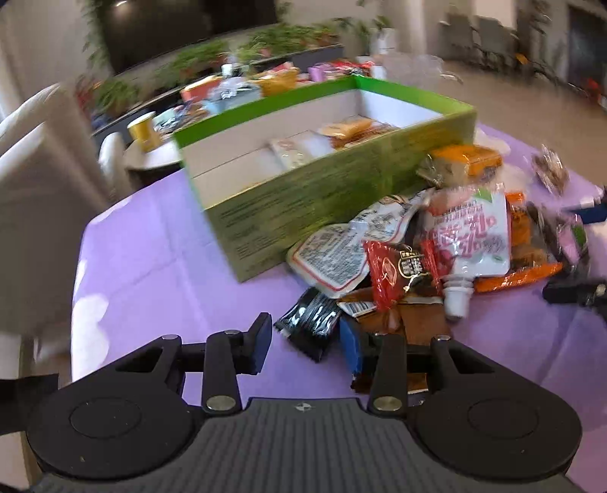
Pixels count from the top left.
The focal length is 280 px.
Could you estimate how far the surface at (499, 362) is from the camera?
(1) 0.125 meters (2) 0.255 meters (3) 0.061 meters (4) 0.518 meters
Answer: 1
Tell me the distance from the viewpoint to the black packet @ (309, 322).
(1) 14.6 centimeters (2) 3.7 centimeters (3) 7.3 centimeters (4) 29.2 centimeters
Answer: 1
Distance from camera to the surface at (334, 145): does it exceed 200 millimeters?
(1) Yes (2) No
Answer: 1
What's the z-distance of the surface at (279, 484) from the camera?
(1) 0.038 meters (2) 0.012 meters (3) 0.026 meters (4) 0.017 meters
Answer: 1
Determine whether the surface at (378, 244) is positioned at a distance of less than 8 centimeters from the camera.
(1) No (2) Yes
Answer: 1
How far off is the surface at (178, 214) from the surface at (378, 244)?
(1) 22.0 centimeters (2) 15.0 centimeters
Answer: 1
